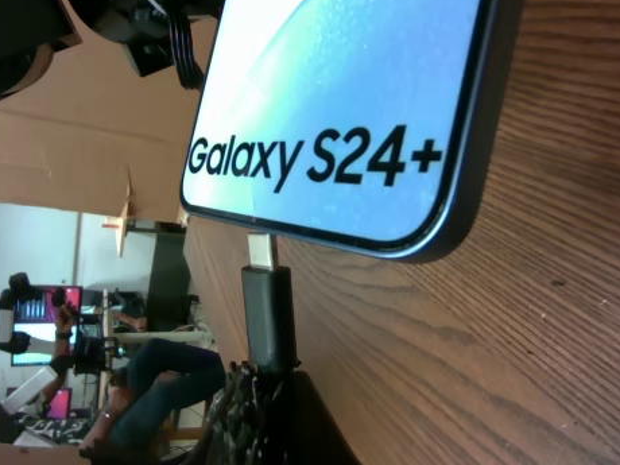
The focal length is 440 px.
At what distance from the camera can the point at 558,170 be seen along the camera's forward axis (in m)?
0.18

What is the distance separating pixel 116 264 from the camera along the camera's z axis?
4.15 metres

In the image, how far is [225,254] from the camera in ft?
1.89

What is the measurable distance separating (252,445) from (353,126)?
60 mm

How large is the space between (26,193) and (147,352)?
57.38 inches

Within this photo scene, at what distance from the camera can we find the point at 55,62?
648 millimetres

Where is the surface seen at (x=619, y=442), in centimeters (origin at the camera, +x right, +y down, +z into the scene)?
(10.3, 7.0, 15.1)

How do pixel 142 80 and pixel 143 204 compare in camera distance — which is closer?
pixel 142 80

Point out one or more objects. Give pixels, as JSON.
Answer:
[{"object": "charger", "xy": [268, 307]}]

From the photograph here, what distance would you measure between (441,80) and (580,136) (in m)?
0.13

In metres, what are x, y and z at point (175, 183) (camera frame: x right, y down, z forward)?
(-0.250, -0.090, 0.802)

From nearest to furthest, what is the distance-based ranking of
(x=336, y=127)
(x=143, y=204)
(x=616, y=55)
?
(x=336, y=127) → (x=616, y=55) → (x=143, y=204)

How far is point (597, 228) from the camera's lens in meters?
0.16

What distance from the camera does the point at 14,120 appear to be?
2.141 ft

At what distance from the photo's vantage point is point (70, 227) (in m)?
3.91

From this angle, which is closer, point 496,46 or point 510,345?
point 496,46

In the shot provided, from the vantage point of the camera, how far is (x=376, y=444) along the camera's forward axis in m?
0.26

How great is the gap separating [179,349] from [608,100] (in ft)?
6.86
